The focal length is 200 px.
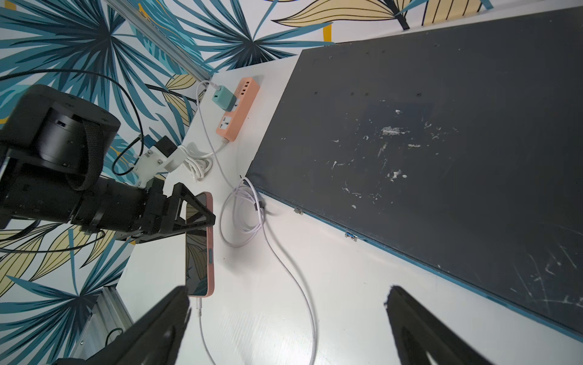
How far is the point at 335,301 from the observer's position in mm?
278

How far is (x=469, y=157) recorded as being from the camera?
21.5cm

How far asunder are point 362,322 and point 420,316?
221mm

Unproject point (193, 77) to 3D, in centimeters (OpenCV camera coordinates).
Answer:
(-34.4, -35.3, 75.8)

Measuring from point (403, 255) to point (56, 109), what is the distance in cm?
36.3

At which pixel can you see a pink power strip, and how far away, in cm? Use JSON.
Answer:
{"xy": [239, 107], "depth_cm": 51.3}

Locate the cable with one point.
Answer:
[242, 214]

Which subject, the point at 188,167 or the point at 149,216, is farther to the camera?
the point at 188,167

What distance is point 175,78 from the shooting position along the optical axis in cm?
71.3

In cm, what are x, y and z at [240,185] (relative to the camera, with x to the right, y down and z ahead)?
(-10.1, 1.1, 45.3)

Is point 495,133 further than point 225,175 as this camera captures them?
No

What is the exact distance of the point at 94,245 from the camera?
1.973ft

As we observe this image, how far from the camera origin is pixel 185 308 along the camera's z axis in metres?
0.094

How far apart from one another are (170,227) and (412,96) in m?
0.349

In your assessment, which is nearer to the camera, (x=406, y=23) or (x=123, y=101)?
(x=406, y=23)

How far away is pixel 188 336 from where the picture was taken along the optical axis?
0.389m

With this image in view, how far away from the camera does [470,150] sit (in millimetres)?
217

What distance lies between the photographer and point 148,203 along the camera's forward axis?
9.95 inches

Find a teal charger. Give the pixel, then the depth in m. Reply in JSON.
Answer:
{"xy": [223, 98], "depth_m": 0.496}

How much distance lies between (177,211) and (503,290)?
0.344 m
